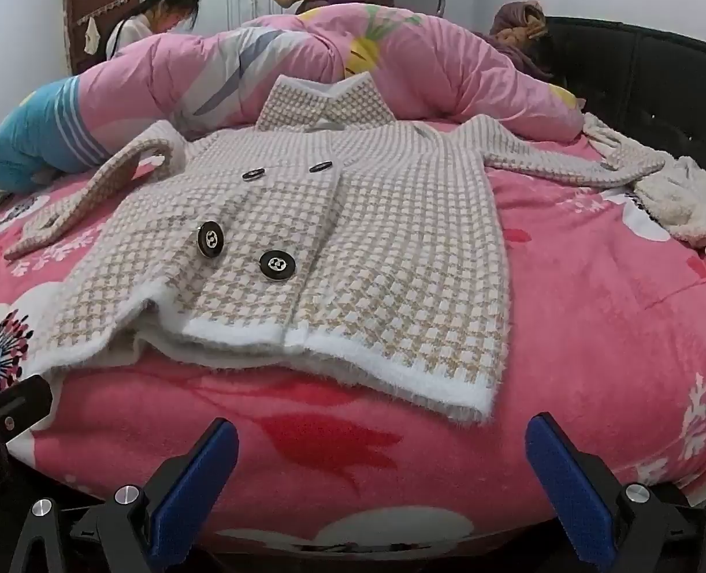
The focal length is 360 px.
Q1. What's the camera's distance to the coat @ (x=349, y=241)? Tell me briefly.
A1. Somewhere near 308 mm.

